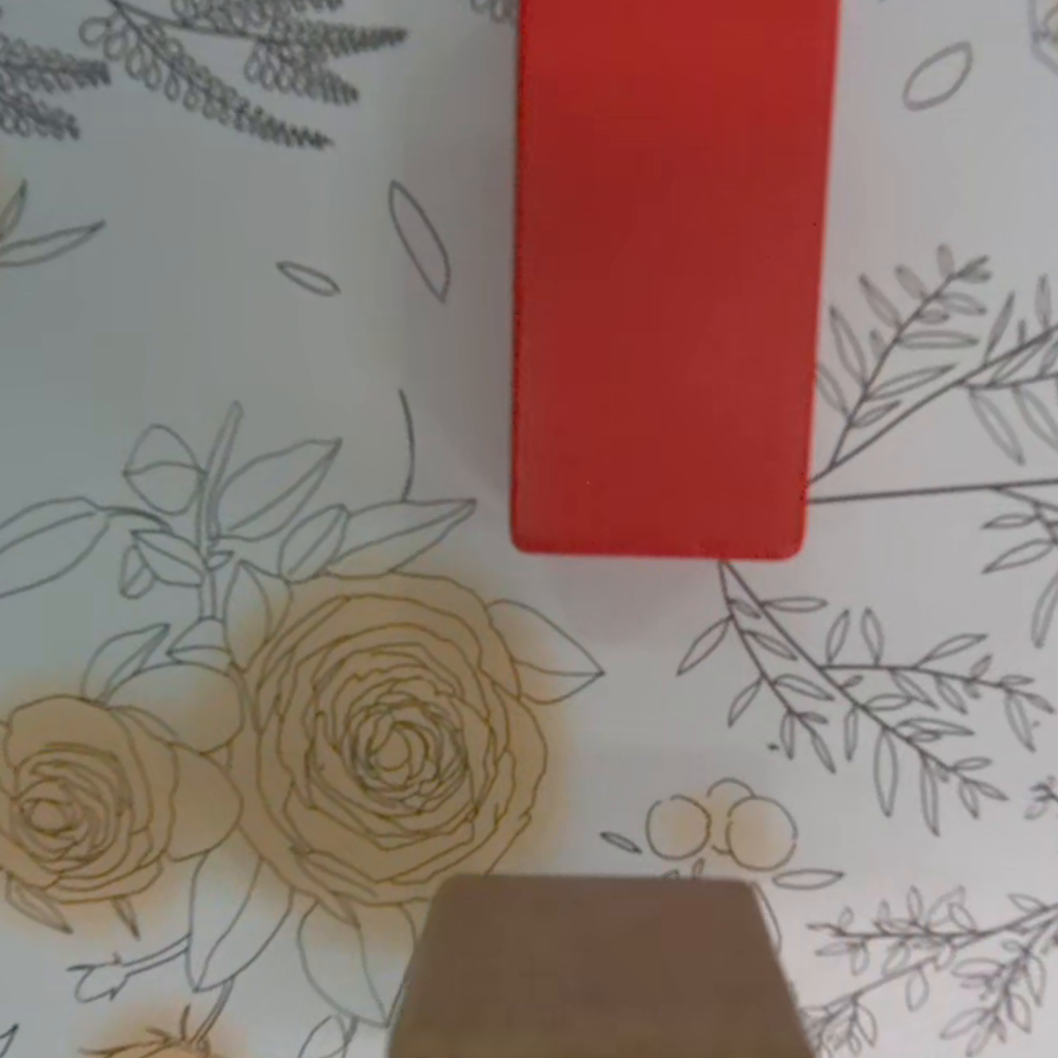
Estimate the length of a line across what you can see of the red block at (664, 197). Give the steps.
True size ≈ 2.8 cm
Edges: (516, 192), (826, 203)
Size in pixels = √((826 - 516)² + (203 - 192)²) = 310 px
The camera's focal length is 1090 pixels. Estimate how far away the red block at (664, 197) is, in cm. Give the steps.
Distance = focal length × true size / size in pixels = 1090 × 2.8 / 310 = 9.8 cm
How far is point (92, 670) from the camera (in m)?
0.14
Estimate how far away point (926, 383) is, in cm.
12.8
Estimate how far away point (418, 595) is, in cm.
13.4
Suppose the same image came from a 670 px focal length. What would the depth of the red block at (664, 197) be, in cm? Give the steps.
Distance = focal length × true size / size in pixels = 670 × 2.8 / 310 = 6.1 cm
